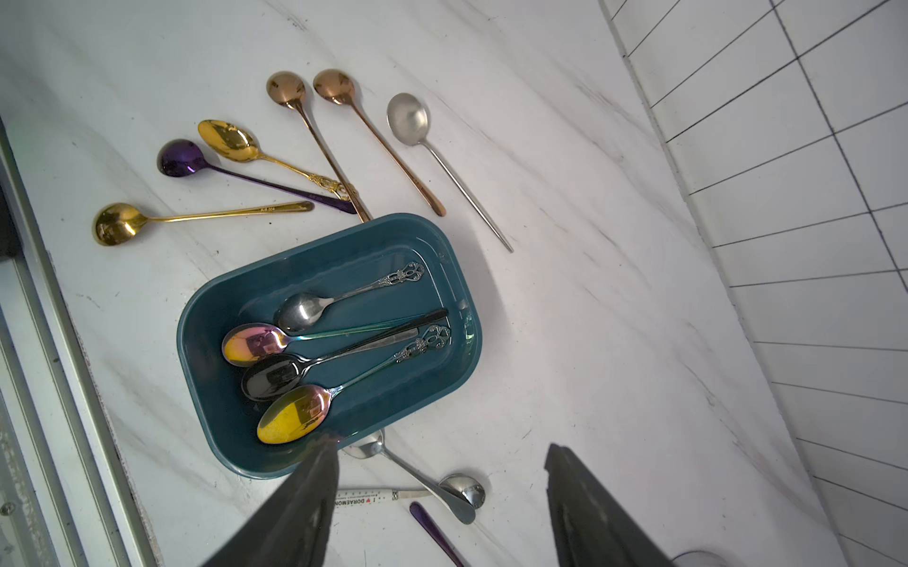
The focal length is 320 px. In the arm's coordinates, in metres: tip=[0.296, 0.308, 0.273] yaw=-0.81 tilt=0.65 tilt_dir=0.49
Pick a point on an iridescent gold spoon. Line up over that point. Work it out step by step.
Iridescent gold spoon: pixel (294, 415)
Spot straight below the gripper: (396, 372)
Gap right in the picture ≈ -0.095 m
Gap up in the picture ≈ -0.033 m
Picture right, in the arm's axes = (cos(yaw), sin(yaw)) = (cos(-0.81), sin(-0.81)) = (0.689, -0.724)
Picture up, in the arm's axes = (-sin(yaw), cos(yaw)) = (0.724, 0.689)
Move = gap right × picture right + gap up × picture up = -0.095 × (0.689, -0.724) + (-0.033) × (0.724, 0.689) = (-0.089, 0.046) m
Target = tip + move = (0.296, 0.308) + (-0.089, 0.046) = (0.207, 0.354) m
Distance to move = √((-0.089)² + 0.046²) = 0.100 m
Lined up before the move (within 0.02 m)? 0.100 ≥ 0.02, so no
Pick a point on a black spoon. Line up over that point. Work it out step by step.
Black spoon: pixel (270, 381)
Spot straight below the gripper: (396, 372)
Gap right in the picture ≈ -0.119 m
Gap up in the picture ≈ -0.004 m
Picture right, in the arm's axes = (cos(yaw), sin(yaw)) = (cos(-0.81), sin(-0.81)) = (0.689, -0.724)
Picture up, in the arm's axes = (-sin(yaw), cos(yaw)) = (0.724, 0.689)
Move = gap right × picture right + gap up × picture up = -0.119 × (0.689, -0.724) + (-0.004) × (0.724, 0.689) = (-0.085, 0.083) m
Target = tip + move = (0.296, 0.308) + (-0.085, 0.083) = (0.211, 0.391) m
Distance to move = √((-0.085)² + 0.083²) = 0.119 m
Lined up before the move (within 0.02 m)? 0.119 ≥ 0.02, so no
